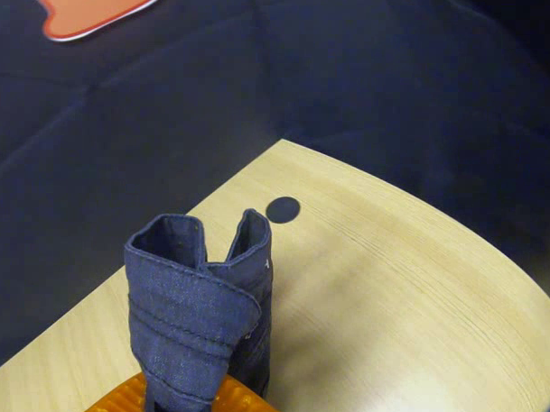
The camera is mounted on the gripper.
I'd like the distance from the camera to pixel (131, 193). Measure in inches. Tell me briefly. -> The estimated depth of pixel (131, 193) from the camera is 16.2 in.
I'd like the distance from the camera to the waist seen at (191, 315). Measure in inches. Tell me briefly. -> The estimated depth of the waist seen at (191, 315) from the camera is 3.7 in.
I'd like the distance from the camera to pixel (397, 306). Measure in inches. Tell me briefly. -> The estimated depth of pixel (397, 306) from the camera is 12.3 in.
